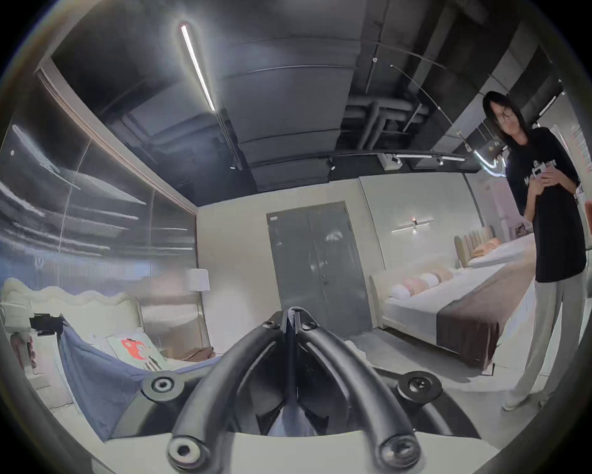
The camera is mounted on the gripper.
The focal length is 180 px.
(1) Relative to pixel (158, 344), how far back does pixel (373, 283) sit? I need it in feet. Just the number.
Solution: 4.2
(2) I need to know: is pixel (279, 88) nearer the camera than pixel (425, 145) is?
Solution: Yes.
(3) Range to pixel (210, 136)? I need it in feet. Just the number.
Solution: 8.2
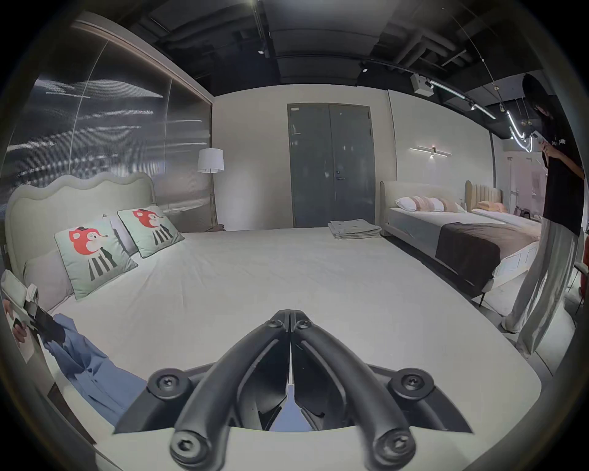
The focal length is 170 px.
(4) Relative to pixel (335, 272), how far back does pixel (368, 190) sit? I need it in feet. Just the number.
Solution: 7.0
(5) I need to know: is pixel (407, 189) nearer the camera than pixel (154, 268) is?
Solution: No.
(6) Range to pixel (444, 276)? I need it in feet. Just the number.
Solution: 4.3
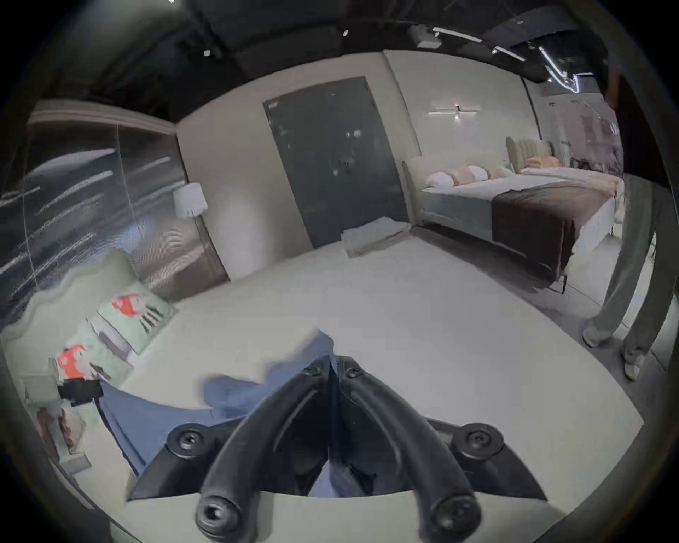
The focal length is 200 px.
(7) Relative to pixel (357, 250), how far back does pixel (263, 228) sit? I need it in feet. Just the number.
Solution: 5.7
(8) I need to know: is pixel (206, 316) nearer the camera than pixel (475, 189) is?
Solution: Yes.
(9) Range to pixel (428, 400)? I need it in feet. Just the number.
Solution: 0.8
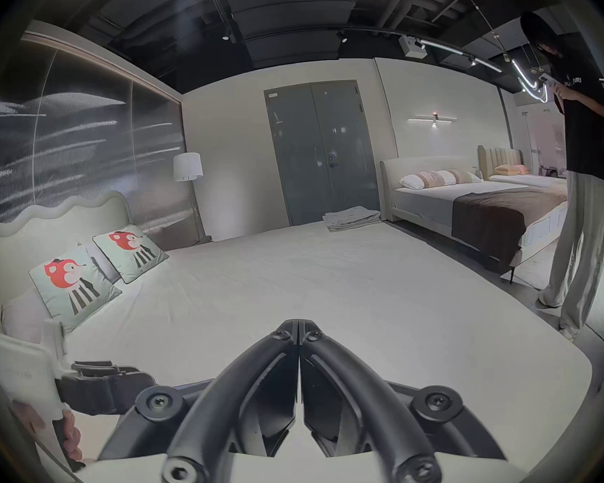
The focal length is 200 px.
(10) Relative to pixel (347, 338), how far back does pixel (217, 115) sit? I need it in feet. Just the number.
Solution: 7.0
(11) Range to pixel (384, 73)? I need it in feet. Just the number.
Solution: 7.5
